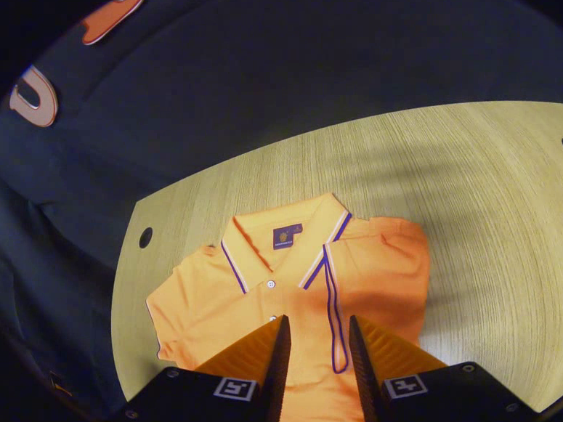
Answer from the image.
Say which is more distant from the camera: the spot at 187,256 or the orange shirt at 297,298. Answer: The spot at 187,256.
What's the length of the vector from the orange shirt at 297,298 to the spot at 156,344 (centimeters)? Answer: 27.1 centimeters.
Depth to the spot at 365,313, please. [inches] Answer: 7.1 inches.
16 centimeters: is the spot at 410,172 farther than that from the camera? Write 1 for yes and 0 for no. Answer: 1
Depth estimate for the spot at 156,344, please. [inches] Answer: 11.0 inches.
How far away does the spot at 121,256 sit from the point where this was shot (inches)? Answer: 17.8 inches.
